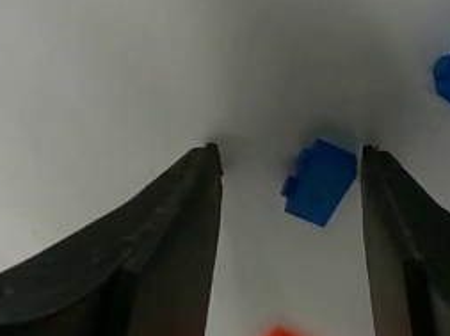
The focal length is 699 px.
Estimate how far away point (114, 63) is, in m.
0.142
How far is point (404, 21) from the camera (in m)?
0.135
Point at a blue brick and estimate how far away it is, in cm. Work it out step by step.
Pixel: (319, 182)
Endpoints: (300, 217), (338, 147)
Apparent size = sqrt((338 - 300)^2 + (217 - 147)^2) = 80 px
True size ≈ 1.8 cm
Depth = focal length * true size / apparent size = 699 * 1.8 / 80 = 15.7 cm
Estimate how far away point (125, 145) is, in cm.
15.2
